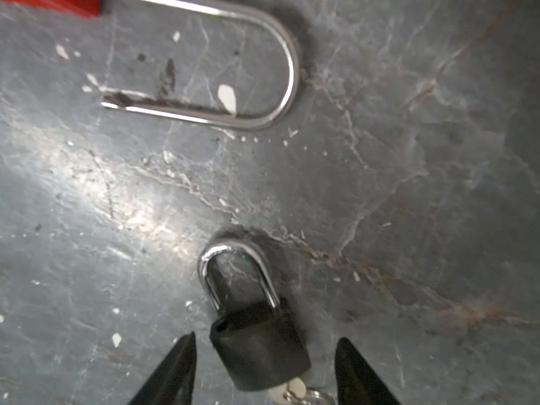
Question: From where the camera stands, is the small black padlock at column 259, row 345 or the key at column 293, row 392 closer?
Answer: the small black padlock

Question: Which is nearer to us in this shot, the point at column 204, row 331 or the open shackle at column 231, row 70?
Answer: the open shackle at column 231, row 70

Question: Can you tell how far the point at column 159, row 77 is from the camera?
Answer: 7.9 centimeters

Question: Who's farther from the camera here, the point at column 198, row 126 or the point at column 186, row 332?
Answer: the point at column 186, row 332

